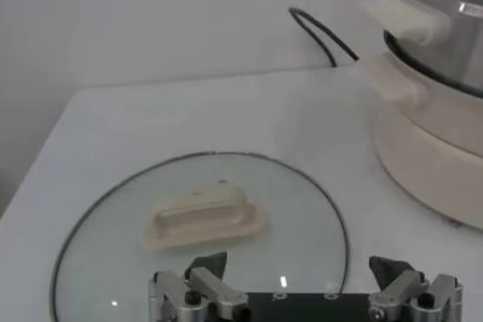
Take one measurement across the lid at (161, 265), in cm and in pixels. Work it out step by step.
Actual size ≈ 29.0 cm
Opposite edges: (52, 314), (325, 193)
Size in pixels = √((325 − 52)² + (314 − 193)²) = 299 px
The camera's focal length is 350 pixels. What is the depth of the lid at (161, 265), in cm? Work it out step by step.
Depth = focal length × actual size / size in pixels = 350 × 29.0 / 299 = 33.9 cm
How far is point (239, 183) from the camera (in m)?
0.42
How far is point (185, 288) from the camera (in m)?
0.16
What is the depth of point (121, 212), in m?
0.39
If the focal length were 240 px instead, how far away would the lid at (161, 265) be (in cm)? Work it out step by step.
Depth = focal length × actual size / size in pixels = 240 × 29.0 / 299 = 23.3 cm
